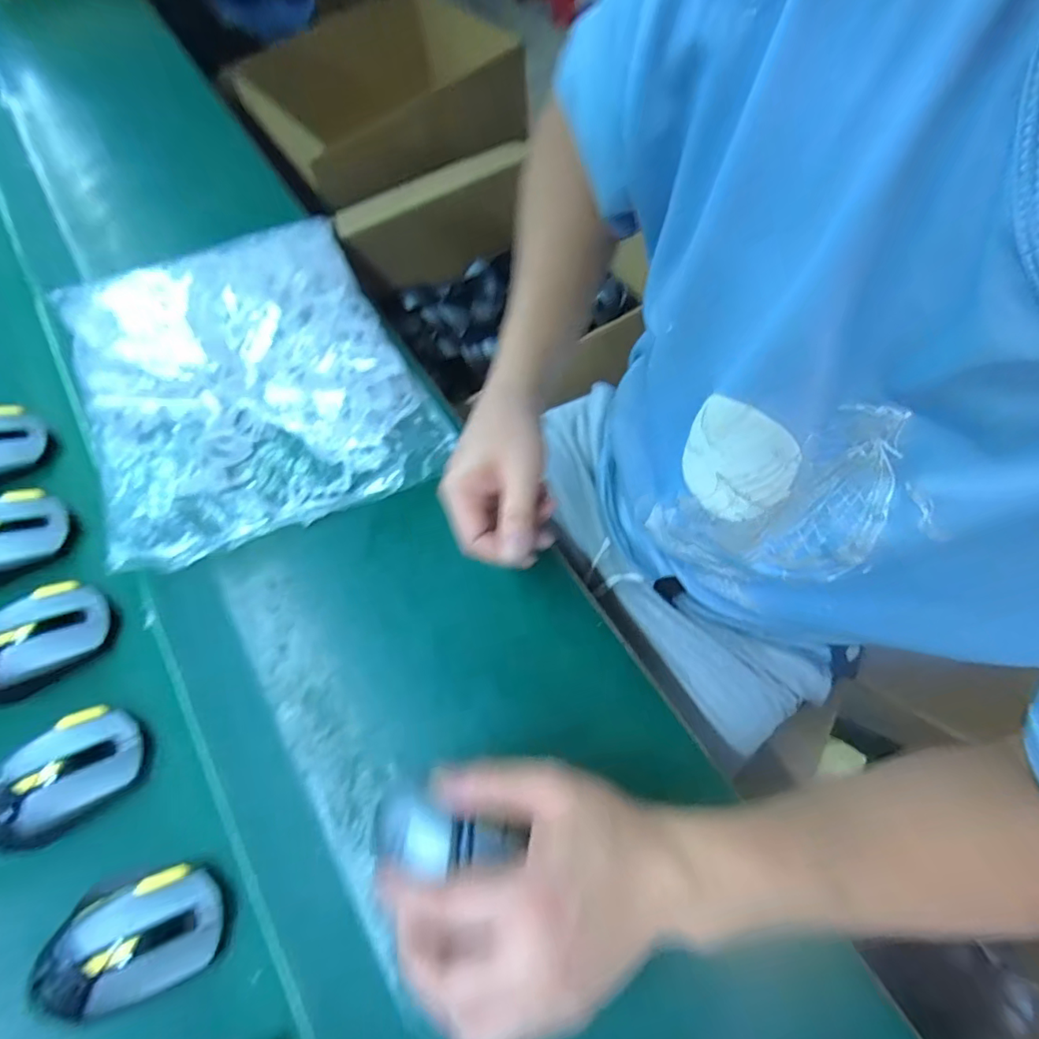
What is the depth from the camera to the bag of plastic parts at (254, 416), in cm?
49.4
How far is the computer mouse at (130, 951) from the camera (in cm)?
32.5
